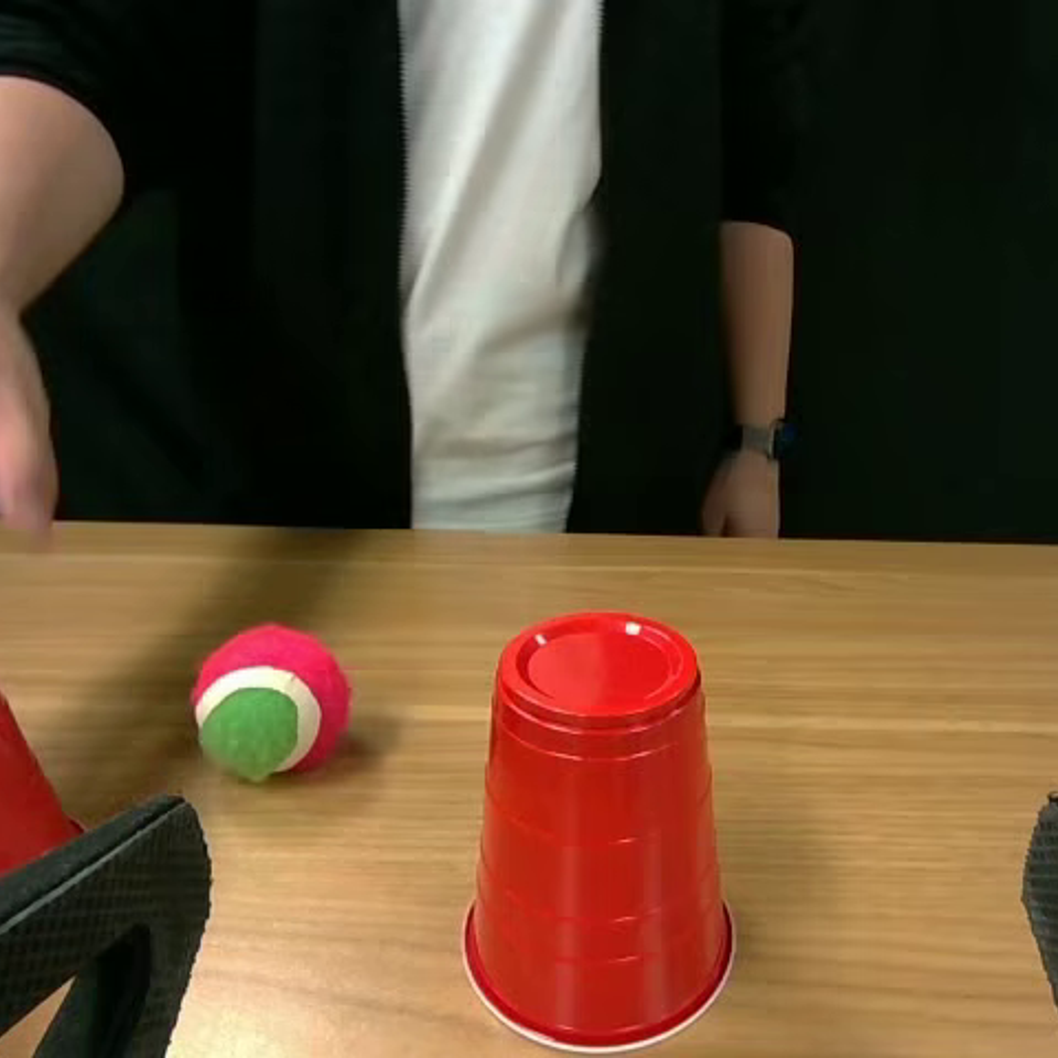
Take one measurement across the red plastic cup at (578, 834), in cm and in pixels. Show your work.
True size ≈ 7.5 cm
Edges: (480, 847), (712, 818)
Size in the image = √((712 - 480)² + (847 - 818)²) = 234 px
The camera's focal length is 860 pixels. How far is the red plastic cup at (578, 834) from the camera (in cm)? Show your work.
Distance from the camera = focal length · true size / size in the image = 860 · 7.5 / 234 = 27.6 cm
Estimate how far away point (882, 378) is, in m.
0.814
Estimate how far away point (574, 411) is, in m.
0.665
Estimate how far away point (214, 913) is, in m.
0.314
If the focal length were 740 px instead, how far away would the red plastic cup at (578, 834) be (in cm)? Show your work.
Distance from the camera = focal length · true size / size in the image = 740 · 7.5 / 234 = 23.7 cm
